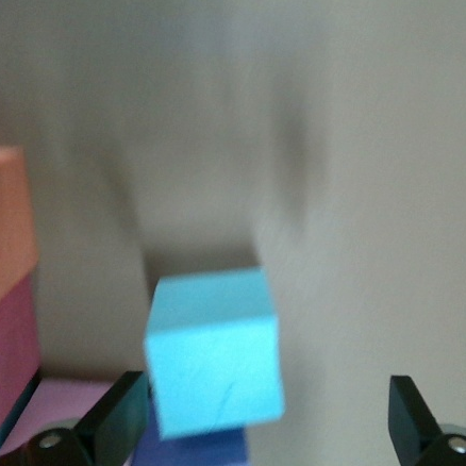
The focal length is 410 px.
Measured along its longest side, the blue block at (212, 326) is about 8 cm.
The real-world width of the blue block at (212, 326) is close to 5 cm.
